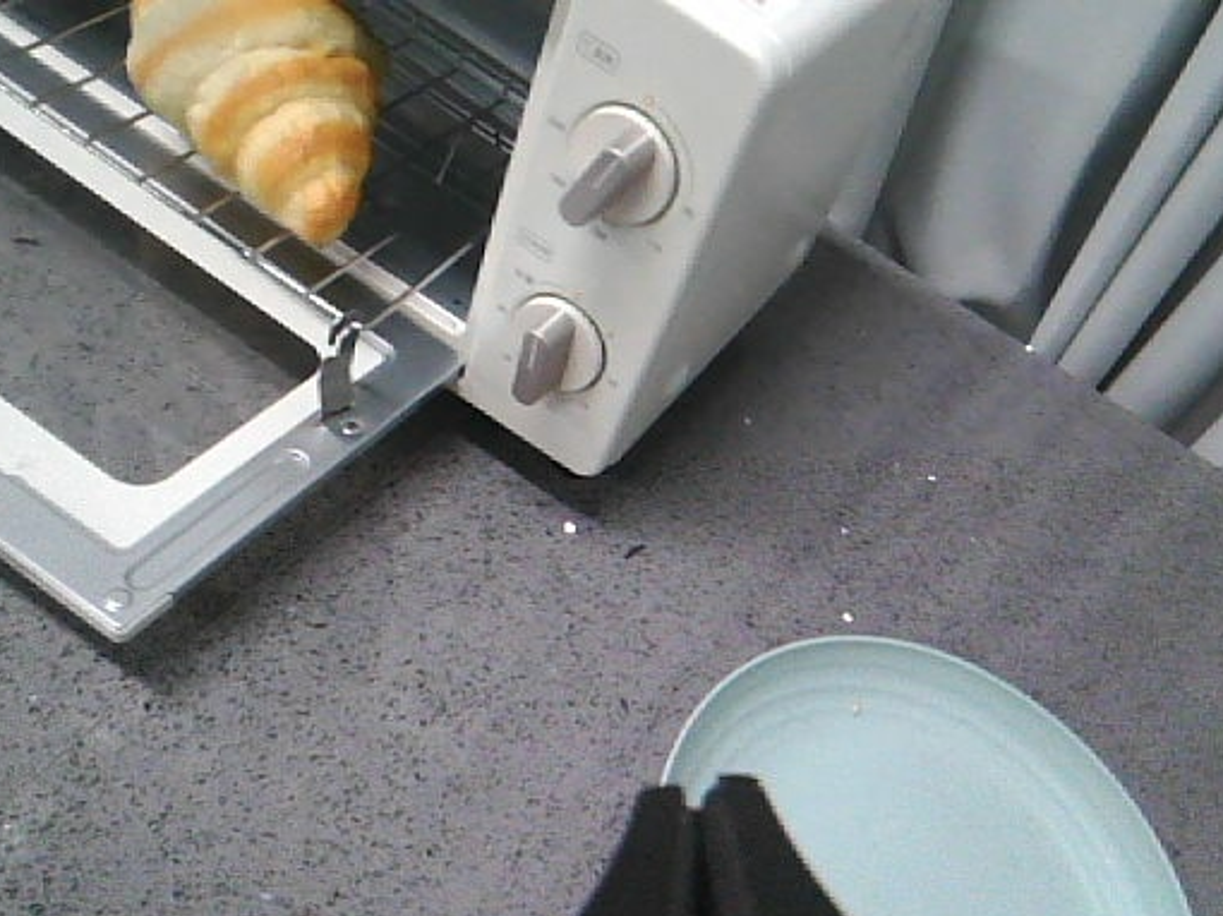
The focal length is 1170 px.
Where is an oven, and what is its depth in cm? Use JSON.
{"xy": [600, 181], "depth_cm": 33.8}
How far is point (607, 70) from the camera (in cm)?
33.6
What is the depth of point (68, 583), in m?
0.334
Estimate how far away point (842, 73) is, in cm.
38.8
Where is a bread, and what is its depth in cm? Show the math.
Position in the image: (264, 82)
Opposite edges: (169, 122), (372, 122)
Span in pixels = 372 − 169 = 203 px
Real span ≈ 6.4 cm
Depth = focal length × real span / span in pixels = 1170 × 6.4 / 203 = 36.9 cm
